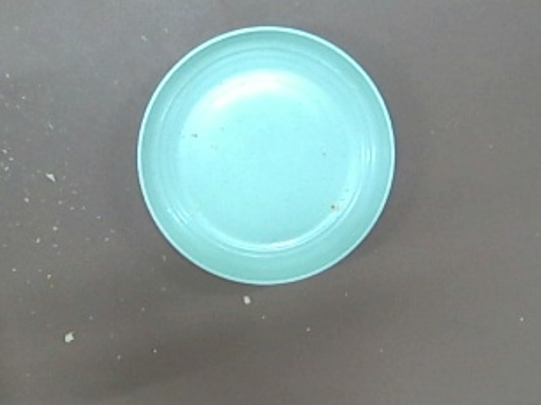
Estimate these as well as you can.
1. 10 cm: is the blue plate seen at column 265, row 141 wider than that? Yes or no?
Yes.
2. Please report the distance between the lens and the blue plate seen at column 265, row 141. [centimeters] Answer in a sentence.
From the viewpoint of this photo, the blue plate seen at column 265, row 141 is 54.1 cm away.
